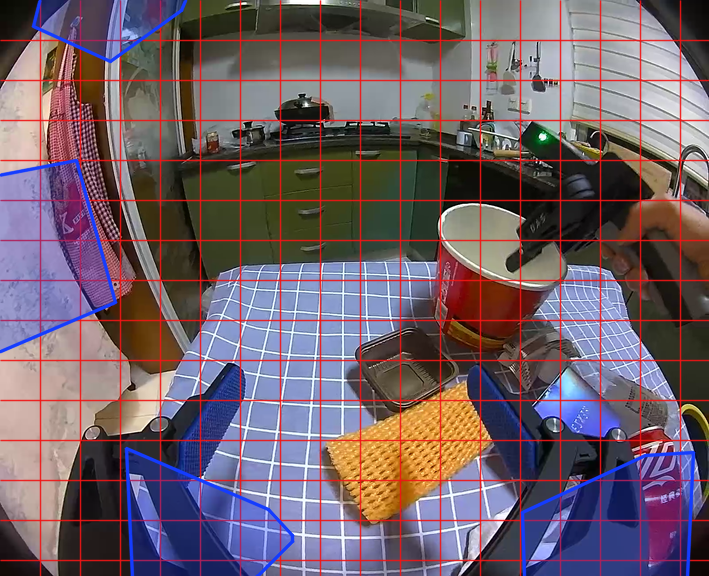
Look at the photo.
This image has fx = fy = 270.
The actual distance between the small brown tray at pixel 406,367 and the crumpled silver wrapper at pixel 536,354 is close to 12.7 centimetres.
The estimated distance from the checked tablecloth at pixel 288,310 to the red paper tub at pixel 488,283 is 20.5 centimetres.
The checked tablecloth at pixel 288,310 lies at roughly 29.5 centimetres from the camera.
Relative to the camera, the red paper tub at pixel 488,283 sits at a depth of 19.2 centimetres.
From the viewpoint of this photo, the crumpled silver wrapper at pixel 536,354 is 20.7 centimetres away.
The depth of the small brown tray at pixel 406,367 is 22.8 centimetres.
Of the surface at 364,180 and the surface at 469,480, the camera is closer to the surface at 469,480.
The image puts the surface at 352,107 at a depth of 156.3 centimetres.
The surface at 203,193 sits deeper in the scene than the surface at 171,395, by 95.4 centimetres.
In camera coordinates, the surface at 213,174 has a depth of 109.9 centimetres.
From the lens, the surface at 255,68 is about 120.3 centimetres away.
